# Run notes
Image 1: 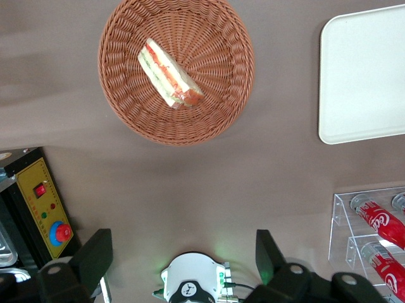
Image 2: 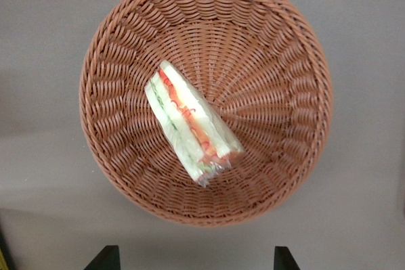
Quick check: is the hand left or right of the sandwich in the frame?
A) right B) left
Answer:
A
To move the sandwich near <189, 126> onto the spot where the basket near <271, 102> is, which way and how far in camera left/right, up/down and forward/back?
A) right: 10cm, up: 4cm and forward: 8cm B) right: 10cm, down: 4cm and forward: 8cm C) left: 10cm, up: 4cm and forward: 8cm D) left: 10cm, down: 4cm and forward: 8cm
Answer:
A
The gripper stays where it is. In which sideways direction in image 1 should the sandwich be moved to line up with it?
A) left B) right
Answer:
B
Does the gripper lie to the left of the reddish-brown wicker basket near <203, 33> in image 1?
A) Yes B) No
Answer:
A
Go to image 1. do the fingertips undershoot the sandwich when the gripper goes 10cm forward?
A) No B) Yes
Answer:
B
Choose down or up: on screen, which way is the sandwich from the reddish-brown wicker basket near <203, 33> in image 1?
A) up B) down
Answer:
B
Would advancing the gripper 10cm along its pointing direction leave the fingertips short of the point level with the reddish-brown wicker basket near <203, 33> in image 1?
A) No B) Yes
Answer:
B
